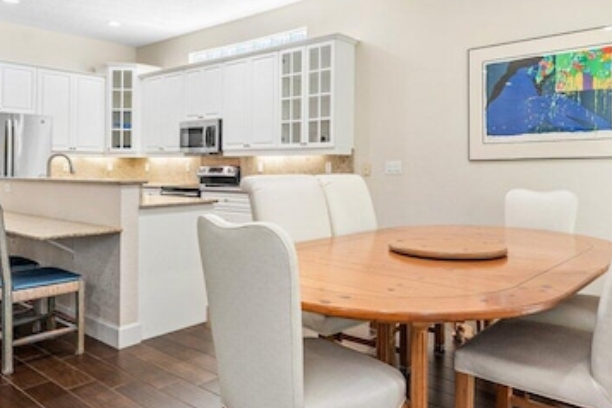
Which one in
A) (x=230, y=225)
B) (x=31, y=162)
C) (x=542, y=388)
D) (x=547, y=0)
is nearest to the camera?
(x=230, y=225)

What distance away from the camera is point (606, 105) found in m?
3.44

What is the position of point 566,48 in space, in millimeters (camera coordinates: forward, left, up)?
(3567, -1867, 1119)

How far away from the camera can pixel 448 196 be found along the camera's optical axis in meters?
4.24

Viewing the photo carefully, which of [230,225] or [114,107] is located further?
[114,107]

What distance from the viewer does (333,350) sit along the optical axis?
1721 mm

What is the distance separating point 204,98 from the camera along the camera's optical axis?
5.92 m

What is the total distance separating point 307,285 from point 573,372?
856 mm

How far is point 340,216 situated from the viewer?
2.86m

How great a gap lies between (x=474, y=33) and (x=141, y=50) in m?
4.99

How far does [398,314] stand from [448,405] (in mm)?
1337

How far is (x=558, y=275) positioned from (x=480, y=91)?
2.60 m

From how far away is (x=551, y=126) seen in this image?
3680 mm

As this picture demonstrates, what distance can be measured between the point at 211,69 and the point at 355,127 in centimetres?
203

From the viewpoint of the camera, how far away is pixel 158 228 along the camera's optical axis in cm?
326

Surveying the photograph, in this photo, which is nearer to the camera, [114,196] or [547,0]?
[114,196]

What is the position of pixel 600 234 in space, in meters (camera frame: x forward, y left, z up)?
(3.54, -2.06, -0.20)

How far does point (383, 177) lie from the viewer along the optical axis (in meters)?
4.66

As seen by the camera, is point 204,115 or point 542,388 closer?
point 542,388

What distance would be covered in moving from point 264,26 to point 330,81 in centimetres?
141

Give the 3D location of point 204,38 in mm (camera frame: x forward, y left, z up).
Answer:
(6275, 1280, 2103)

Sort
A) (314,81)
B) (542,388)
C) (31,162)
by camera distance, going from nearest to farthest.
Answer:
(542,388) → (314,81) → (31,162)

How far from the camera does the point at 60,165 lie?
6530mm
